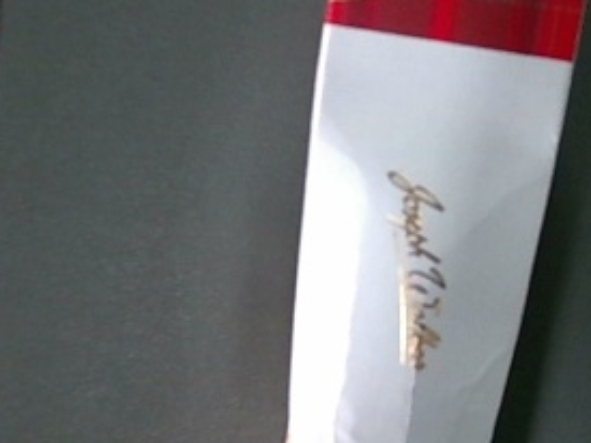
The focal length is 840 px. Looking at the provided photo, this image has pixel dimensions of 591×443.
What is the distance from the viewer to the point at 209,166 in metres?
0.211

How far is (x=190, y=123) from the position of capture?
21.1 centimetres

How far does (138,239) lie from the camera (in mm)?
218

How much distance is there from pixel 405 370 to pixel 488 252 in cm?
2.7

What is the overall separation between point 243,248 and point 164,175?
27mm

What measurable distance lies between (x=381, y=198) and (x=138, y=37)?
0.091 meters

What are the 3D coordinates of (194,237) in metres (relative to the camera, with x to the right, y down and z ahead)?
(-0.025, 0.004, 0.214)

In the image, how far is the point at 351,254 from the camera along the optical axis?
152mm

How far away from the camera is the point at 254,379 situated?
0.217 metres

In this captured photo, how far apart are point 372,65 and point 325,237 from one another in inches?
1.28

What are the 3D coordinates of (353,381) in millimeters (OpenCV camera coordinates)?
(11, 30, 155)

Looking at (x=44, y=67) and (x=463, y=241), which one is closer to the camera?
(x=463, y=241)

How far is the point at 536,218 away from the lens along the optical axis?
149mm

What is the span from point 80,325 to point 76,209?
0.031 m

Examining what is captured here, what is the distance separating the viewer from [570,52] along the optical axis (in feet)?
0.474

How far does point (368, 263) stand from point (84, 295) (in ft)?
0.327

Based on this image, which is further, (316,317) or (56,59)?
(56,59)

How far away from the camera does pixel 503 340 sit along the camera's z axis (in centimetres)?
15.5

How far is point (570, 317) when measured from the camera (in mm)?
204

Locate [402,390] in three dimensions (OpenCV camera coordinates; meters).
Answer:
(0.020, 0.032, 0.154)
